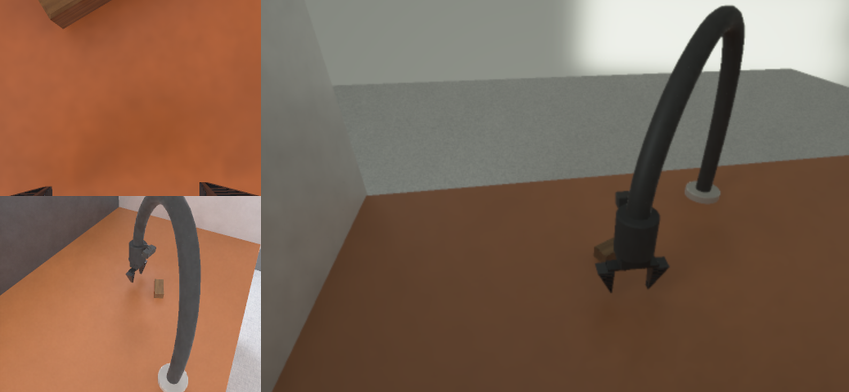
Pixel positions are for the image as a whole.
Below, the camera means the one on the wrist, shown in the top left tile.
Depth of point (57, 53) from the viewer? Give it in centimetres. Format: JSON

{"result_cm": 16.6}

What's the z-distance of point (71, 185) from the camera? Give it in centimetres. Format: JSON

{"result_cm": 17.0}

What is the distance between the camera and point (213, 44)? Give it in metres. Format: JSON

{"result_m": 0.166}

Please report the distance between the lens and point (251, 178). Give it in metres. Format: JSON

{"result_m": 0.169}

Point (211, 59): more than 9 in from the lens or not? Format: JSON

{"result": false}

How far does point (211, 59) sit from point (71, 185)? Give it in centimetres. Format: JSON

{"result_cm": 9.2}

